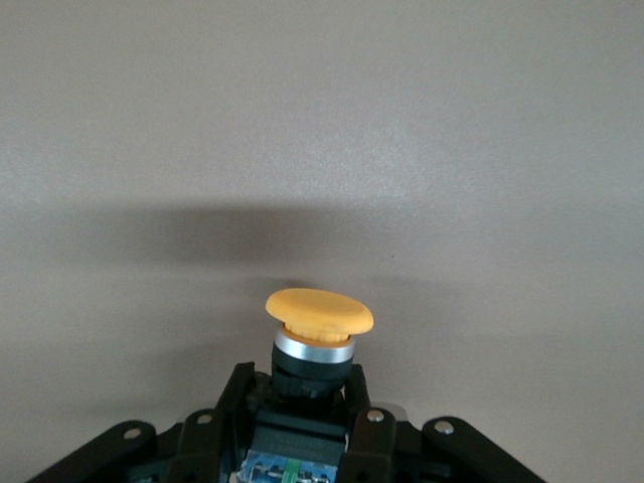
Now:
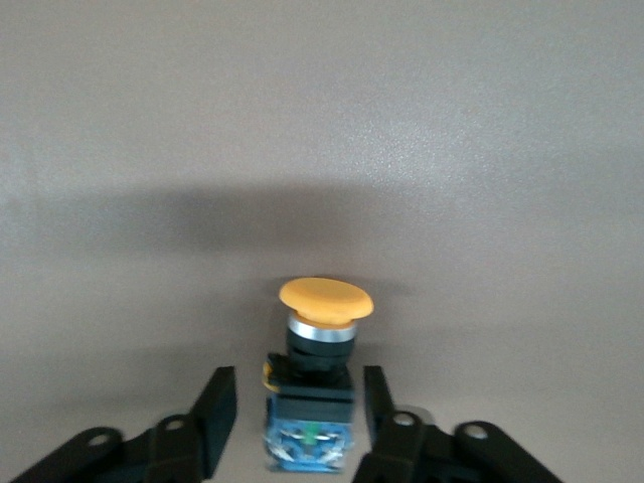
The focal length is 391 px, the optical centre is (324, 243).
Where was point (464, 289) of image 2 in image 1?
[138, 295]
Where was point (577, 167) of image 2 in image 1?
[240, 189]
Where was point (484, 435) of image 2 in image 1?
on the gripper
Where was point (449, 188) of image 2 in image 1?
[122, 199]
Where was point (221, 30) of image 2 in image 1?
out of view
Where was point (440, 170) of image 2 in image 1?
[113, 182]
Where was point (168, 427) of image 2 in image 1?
on the gripper
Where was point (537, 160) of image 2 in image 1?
[204, 180]
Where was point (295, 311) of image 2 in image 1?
moved
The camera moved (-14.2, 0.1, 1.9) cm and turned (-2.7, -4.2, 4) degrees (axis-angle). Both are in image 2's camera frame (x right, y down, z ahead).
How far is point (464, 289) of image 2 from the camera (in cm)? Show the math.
Match in image 1: (138, 295)
Lens distortion: small
Corrected for the turn = (138, 295) rotated by (2.7, 4.2, -4) degrees = (176, 286)
Disparity in x = 176 − 464 = -288 px
Pixels from centre = 176 − 324 = -148 px
Depth = (focal length × move right − pixels from centre × move ahead) ÷ disparity = (391 × (-14.2) − (-148) × 1.9) ÷ (-288) = (-5552.2 − (-281.2)) ÷ (-288) = -5271 ÷ (-288) = 18.3 cm
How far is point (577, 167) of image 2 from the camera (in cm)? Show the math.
Match in image 1: (240, 189)
Lens distortion: small
Corrected for the turn = (240, 189) rotated by (2.7, 4.2, -4) degrees = (265, 176)
Disparity in x = 265 − 577 = -312 px
Pixels from centre = 265 − 324 = -59 px
Depth = (focal length × move right − pixels from centre × move ahead) ÷ disparity = (391 × (-14.2) − (-59) × 1.9) ÷ (-312) = (-5552.2 − (-112.1)) ÷ (-312) = -5440.1 ÷ (-312) = 17.4 cm
